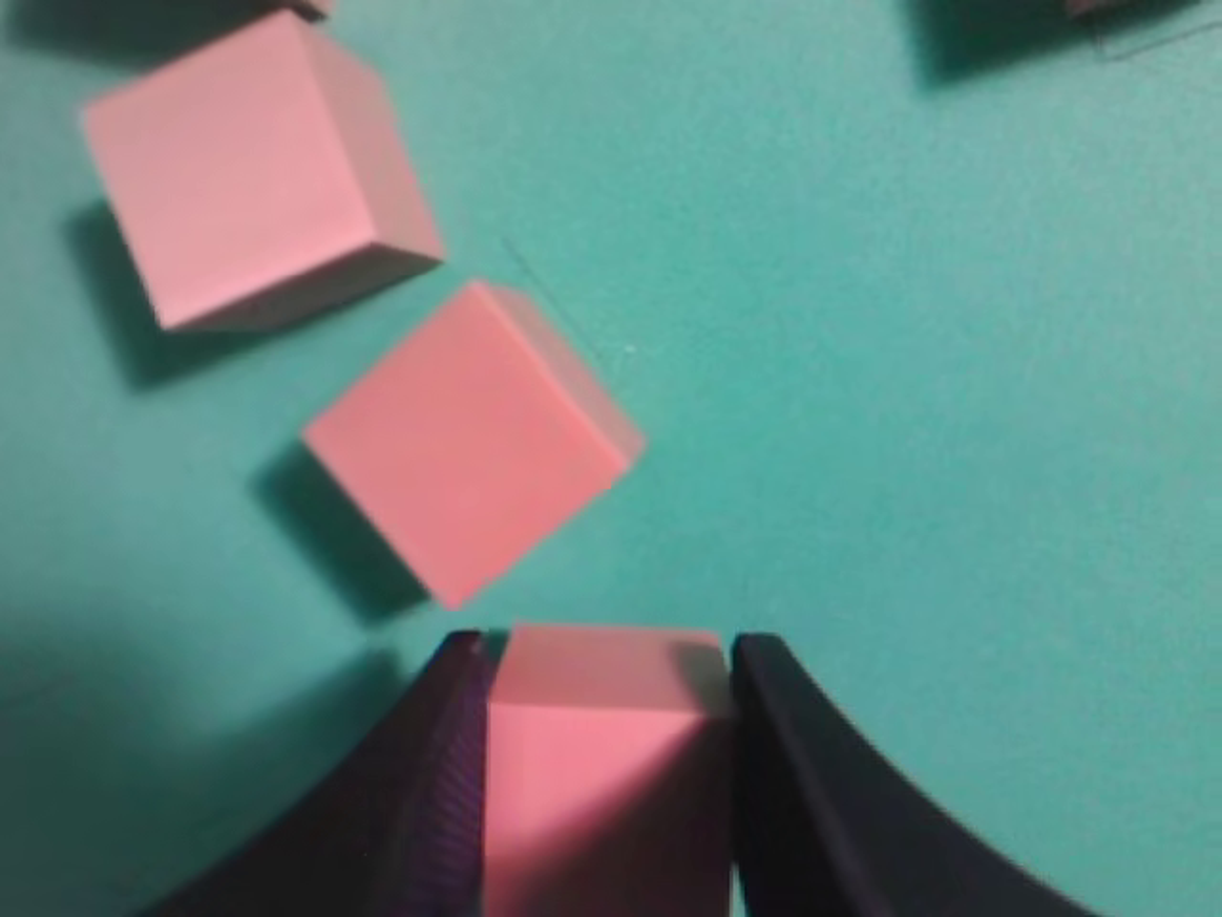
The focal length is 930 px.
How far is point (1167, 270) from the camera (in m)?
0.139
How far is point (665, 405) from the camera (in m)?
0.150
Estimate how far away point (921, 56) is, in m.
0.136
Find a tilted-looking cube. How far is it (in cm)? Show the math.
Position in the image: (608, 717)
Edge pixels: (487, 771), (730, 771)
Span in pixels = 730 - 487 = 243 px
Real span ≈ 2.7 cm
Distance = focal length * real span / span in pixels = 930 * 2.7 / 243 = 10.3 cm
